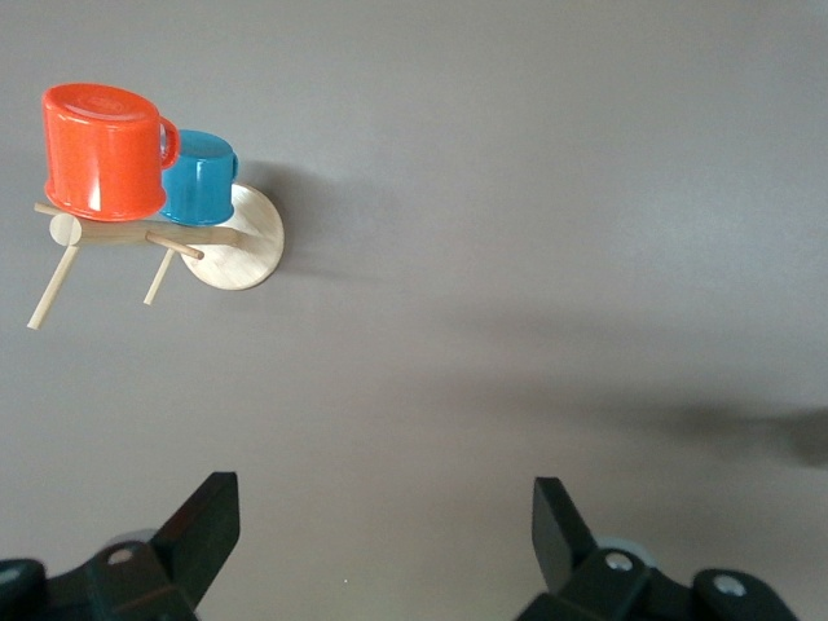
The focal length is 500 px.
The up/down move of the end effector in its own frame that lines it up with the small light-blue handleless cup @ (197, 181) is 16.0 cm up.
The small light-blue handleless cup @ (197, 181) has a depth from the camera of 46.1 cm.
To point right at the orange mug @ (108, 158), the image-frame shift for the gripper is up.
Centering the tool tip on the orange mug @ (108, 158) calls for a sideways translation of 19.2 cm to the left.
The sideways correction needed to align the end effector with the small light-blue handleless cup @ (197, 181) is 19.4 cm to the left.
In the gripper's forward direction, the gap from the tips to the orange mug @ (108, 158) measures 17.4 cm.
